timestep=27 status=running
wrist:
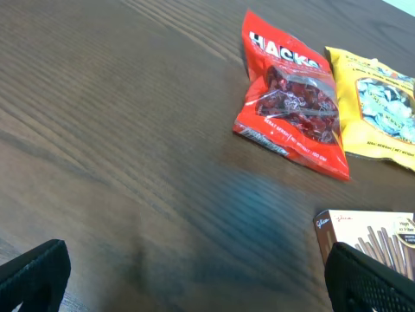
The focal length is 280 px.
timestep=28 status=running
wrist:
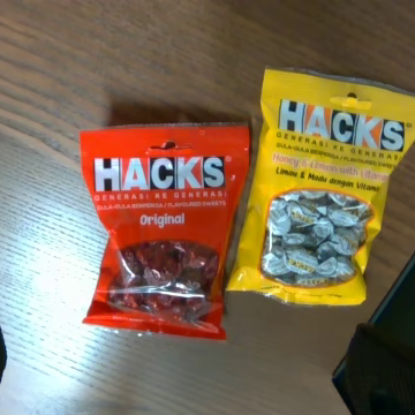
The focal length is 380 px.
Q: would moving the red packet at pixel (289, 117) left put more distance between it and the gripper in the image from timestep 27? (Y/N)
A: N
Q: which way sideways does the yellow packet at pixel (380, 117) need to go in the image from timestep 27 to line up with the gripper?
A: left
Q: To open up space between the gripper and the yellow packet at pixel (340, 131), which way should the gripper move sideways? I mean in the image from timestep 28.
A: left
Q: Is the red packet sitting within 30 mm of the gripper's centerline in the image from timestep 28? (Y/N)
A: Y
